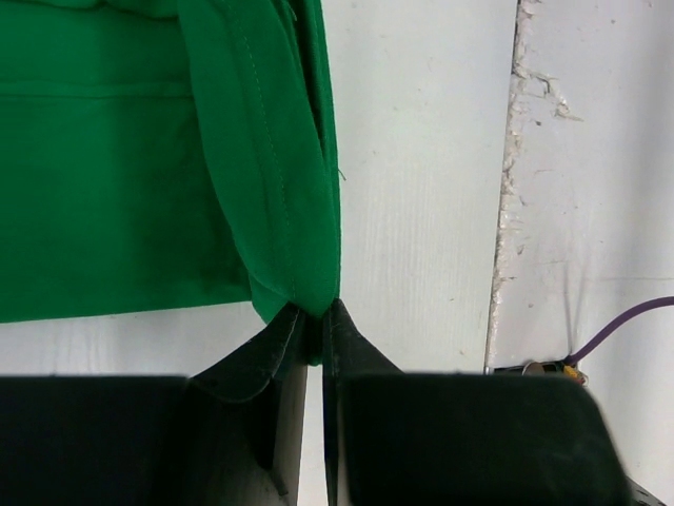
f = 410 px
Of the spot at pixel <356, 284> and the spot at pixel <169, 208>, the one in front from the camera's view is the spot at pixel <169, 208>.
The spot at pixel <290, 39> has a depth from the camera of 5.5 inches.
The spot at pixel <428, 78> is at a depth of 11.7 inches.
